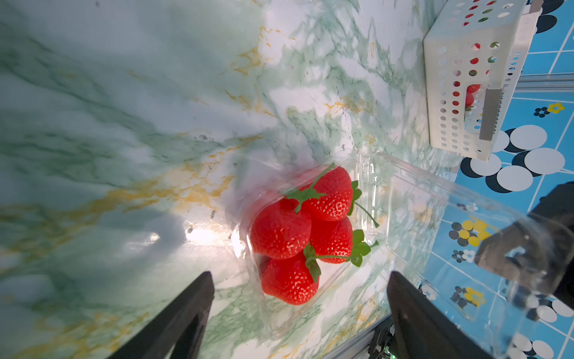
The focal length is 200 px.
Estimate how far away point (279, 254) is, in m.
0.12
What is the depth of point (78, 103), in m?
0.07
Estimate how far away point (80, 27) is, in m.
0.07
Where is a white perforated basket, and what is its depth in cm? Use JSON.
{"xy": [479, 38], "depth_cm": 20.6}
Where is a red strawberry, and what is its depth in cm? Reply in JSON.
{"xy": [288, 283], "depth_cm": 13.2}
